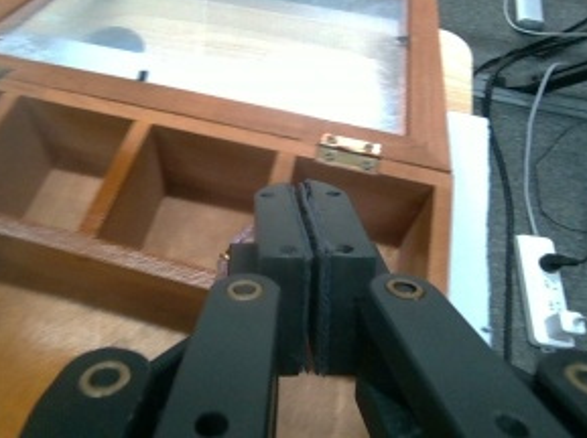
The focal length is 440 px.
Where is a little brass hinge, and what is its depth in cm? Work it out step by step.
Pixel: (342, 151)
Endpoints: (320, 146), (378, 159)
Span in the image = sqrt((378 - 320)**2 + (159 - 146)**2) = 59 px
True span ~ 2.4 cm
Depth = focal length * true span / span in the image = 440 * 2.4 / 59 = 17.9 cm
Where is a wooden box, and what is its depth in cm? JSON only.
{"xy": [43, 185], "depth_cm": 22.8}
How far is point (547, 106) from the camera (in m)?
1.112
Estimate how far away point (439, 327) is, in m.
0.062
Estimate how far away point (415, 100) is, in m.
0.212
